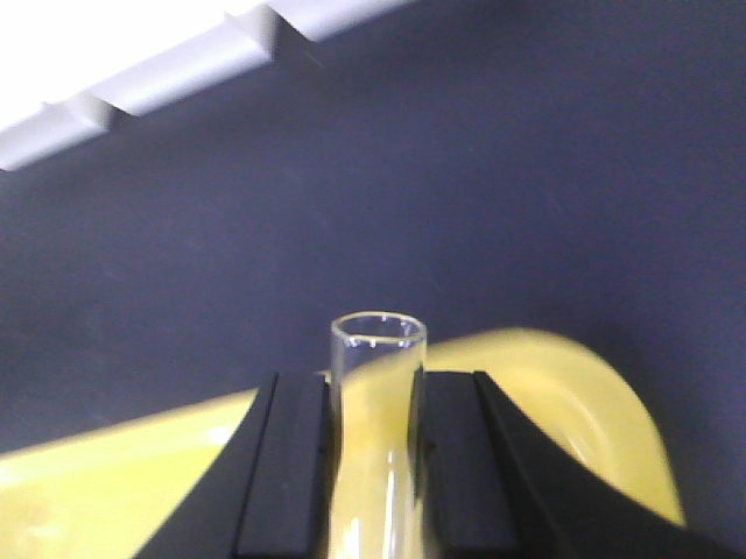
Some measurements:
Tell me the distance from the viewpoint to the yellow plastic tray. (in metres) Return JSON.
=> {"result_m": 0.285}
